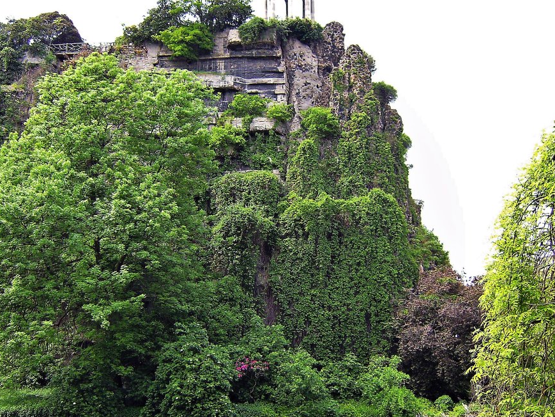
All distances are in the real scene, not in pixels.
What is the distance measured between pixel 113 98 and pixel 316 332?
13.1 m

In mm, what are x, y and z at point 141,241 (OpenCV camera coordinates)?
(-4812, 1163, 24040)

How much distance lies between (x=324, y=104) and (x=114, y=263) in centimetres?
1778

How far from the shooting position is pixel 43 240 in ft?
73.5

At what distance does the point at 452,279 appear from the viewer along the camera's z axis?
31214 millimetres

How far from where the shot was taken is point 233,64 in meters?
38.7

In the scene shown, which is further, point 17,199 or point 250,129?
point 250,129

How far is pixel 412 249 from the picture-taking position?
33212 millimetres

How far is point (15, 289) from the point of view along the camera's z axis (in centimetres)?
2189

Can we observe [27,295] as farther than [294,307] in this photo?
No

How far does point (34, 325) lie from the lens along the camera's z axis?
869 inches

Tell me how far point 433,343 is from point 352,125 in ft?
41.2

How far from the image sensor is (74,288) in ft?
75.3

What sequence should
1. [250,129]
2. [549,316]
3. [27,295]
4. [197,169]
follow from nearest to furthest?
[549,316], [27,295], [197,169], [250,129]

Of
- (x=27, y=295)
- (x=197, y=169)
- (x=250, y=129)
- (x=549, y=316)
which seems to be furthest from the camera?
(x=250, y=129)

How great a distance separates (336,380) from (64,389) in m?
10.6

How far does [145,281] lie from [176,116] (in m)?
6.73

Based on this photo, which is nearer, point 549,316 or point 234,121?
point 549,316

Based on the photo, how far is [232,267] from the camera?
29311 millimetres

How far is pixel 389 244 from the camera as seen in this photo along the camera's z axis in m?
31.2

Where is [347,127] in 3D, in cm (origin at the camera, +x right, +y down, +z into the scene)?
(368, -423, 3529)

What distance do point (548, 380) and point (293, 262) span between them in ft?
70.5

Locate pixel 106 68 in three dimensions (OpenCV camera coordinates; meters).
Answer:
(-7.12, -5.86, 28.38)
